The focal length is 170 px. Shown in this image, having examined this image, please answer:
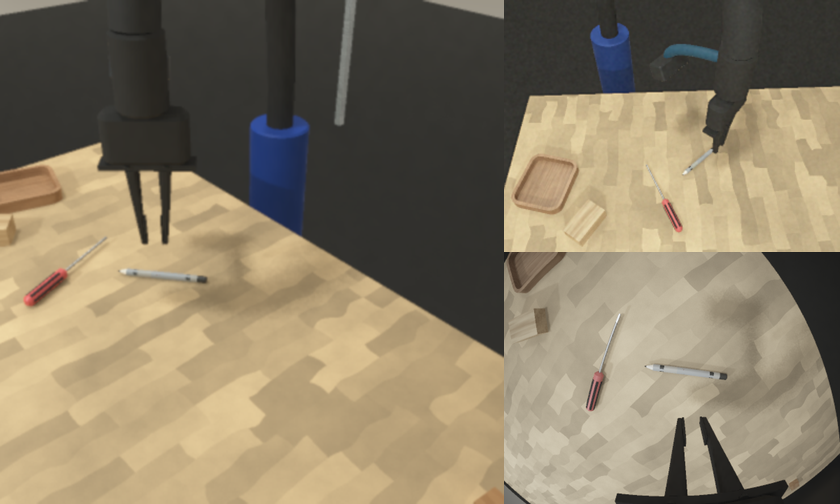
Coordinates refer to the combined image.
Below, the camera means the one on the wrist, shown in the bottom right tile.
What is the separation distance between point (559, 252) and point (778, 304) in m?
0.274

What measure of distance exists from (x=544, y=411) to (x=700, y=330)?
263 mm

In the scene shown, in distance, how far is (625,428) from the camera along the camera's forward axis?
228mm

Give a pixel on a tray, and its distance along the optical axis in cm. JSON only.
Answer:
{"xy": [528, 267], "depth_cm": 14.8}

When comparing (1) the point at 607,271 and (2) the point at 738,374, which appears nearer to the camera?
(1) the point at 607,271

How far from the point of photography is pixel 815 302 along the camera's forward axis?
90.5cm

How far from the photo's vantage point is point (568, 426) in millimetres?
231

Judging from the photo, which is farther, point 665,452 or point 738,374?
point 665,452

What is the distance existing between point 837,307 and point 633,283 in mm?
1683

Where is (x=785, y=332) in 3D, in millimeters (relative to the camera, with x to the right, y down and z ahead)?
(143, -58, 183)

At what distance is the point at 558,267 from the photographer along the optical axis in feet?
0.513

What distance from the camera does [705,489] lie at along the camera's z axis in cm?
27.5

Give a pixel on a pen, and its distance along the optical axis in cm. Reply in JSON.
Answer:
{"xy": [687, 371], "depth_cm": 19.3}

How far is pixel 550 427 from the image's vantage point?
234 millimetres

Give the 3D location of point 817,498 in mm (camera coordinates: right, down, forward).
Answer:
(399, 327, 272)

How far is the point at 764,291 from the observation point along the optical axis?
0.167 m

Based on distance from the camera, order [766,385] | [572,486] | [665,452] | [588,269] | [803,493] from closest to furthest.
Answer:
1. [588,269]
2. [766,385]
3. [665,452]
4. [572,486]
5. [803,493]

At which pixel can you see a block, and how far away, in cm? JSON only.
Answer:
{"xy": [528, 325], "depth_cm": 15.8}

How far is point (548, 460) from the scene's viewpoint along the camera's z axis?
10.38 inches

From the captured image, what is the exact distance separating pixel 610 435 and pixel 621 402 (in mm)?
63

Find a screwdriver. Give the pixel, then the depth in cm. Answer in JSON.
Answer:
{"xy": [598, 376], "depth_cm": 19.1}
